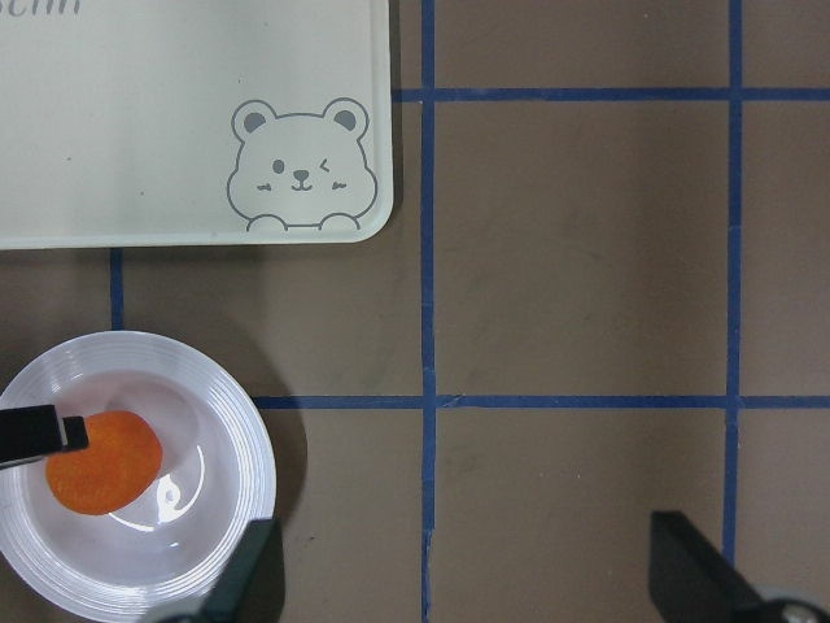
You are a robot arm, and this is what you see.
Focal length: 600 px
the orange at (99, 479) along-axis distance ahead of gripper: 24.4 cm
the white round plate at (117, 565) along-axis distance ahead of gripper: 29.2 cm
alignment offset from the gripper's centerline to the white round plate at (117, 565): 24.7 cm left, then 16.7 cm down
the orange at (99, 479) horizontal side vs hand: left
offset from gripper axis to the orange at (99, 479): 23.1 cm left, then 8.0 cm down
